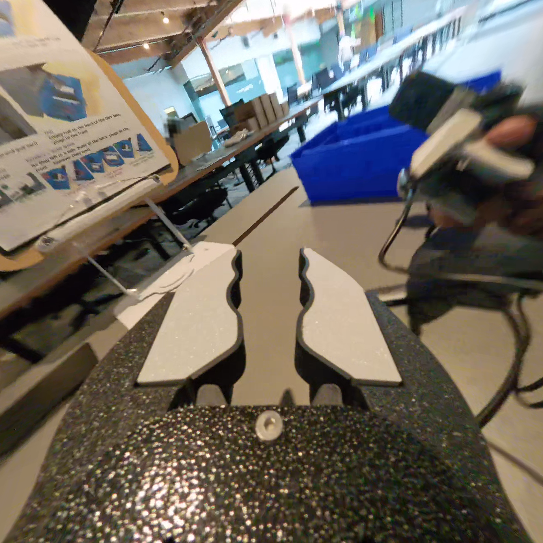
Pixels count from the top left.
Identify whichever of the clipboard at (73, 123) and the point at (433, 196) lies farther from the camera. the clipboard at (73, 123)
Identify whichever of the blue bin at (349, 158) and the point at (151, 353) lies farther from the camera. the blue bin at (349, 158)
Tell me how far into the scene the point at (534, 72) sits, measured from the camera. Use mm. 618 millimetres
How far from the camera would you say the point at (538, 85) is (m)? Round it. 0.53 metres
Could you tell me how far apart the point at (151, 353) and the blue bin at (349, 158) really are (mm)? 396 millimetres
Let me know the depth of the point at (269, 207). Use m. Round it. 0.55 metres
